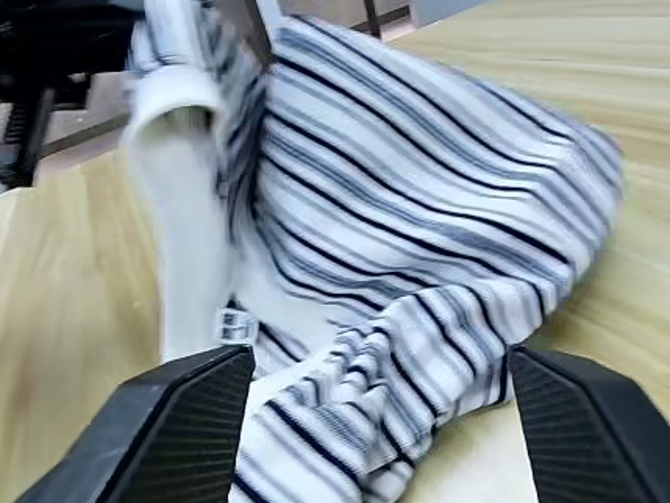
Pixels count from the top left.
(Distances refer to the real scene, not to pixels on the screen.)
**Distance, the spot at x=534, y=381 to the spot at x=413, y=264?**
About 11 centimetres

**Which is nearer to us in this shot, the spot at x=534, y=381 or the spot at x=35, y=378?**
The spot at x=534, y=381

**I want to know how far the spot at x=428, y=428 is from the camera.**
About 15 centimetres

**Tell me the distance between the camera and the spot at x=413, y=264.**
About 19 centimetres

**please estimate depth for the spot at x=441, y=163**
About 20 centimetres

